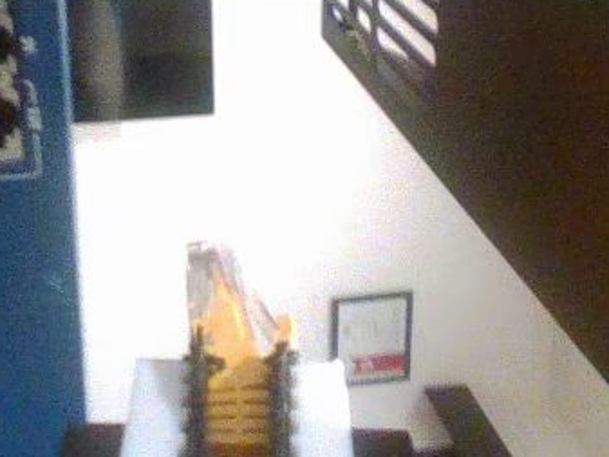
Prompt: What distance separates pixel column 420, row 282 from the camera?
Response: About 4.33 m.

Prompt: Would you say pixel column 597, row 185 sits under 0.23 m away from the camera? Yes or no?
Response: No.

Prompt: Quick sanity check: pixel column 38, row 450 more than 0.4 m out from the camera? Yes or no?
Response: No.

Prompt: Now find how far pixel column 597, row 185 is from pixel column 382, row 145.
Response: About 3.62 m.

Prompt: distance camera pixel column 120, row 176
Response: About 3.74 m.

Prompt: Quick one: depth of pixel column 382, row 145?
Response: About 3.93 m.

